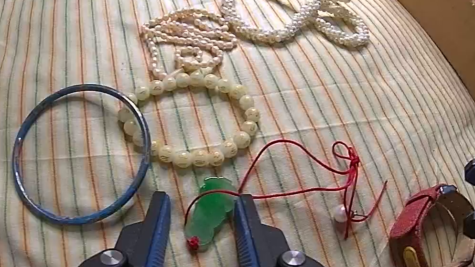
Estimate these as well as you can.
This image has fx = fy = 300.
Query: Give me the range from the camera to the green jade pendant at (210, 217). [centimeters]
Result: 12.2
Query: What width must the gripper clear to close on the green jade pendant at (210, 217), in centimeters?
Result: 1.7
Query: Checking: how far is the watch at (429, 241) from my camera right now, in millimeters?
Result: 119
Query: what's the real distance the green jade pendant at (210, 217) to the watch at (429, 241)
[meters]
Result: 0.128
